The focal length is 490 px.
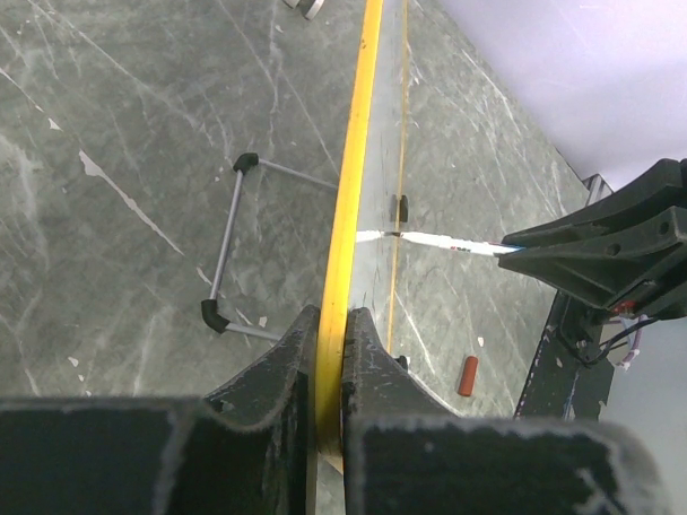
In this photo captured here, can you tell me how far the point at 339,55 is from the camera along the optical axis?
21.26 inches

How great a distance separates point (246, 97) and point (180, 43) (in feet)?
0.230

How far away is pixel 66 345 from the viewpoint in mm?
291

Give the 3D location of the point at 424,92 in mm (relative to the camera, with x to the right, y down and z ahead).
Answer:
(102, -208, 610)

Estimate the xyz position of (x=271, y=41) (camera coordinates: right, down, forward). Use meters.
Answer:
(-0.071, -0.216, 0.488)

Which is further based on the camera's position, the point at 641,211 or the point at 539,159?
the point at 539,159

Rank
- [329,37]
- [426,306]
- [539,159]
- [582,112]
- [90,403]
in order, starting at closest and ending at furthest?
[90,403] → [426,306] → [329,37] → [539,159] → [582,112]

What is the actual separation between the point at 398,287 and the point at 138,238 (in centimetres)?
23.3

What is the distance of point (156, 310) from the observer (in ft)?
1.078

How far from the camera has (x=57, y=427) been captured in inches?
1.27

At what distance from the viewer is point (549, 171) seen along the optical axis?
0.727m

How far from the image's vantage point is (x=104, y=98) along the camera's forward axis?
0.362m

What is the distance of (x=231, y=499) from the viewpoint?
42 millimetres

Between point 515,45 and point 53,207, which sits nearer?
point 53,207

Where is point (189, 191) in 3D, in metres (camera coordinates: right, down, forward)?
(-0.117, -0.050, 0.373)

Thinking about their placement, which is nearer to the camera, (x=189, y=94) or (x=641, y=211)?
(x=641, y=211)

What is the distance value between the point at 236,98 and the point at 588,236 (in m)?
0.309

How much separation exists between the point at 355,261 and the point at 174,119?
315mm

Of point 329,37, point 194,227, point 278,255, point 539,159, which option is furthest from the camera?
point 539,159

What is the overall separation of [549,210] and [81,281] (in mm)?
596

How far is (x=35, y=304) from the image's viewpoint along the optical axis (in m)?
0.290

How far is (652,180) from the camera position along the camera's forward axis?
286mm

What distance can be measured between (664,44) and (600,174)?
0.222 metres
